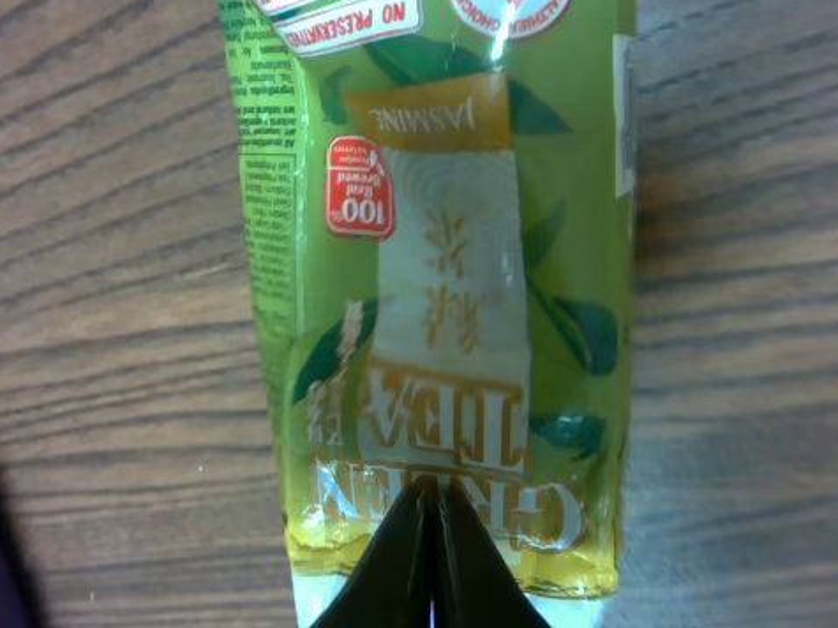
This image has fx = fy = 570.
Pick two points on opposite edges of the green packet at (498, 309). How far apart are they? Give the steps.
Real size ≈ 6.3 cm
Opposite edges: (254, 309), (630, 309)
Size in pixels = 630 − 254 = 376 px
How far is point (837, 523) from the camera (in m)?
0.12
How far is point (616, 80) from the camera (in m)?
0.08
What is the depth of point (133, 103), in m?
0.12
